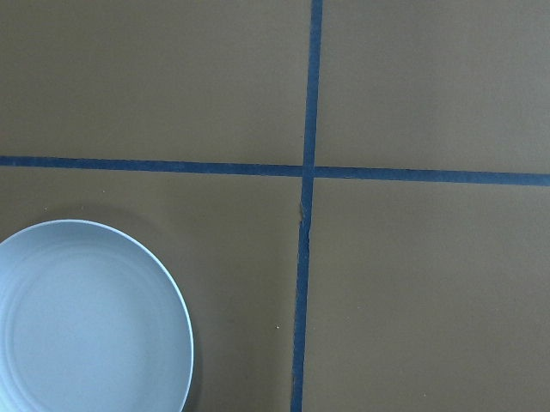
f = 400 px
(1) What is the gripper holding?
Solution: No gripper is visible in the photo, and nothing is seen being held.
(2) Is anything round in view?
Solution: Yes, there is.
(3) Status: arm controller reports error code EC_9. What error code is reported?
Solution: EC_9
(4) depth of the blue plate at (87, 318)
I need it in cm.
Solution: 38
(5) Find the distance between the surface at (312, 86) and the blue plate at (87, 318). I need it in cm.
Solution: 30
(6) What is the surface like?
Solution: It is a flat brownish surface divided by dark blue lines that cross.
